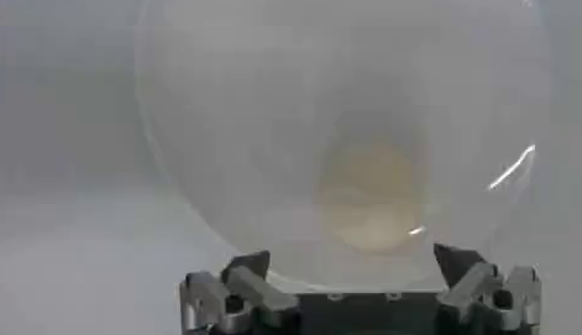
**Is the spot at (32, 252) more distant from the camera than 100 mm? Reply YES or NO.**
YES

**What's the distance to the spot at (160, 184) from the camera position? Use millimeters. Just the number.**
288

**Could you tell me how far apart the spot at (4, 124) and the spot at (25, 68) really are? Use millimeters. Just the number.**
38

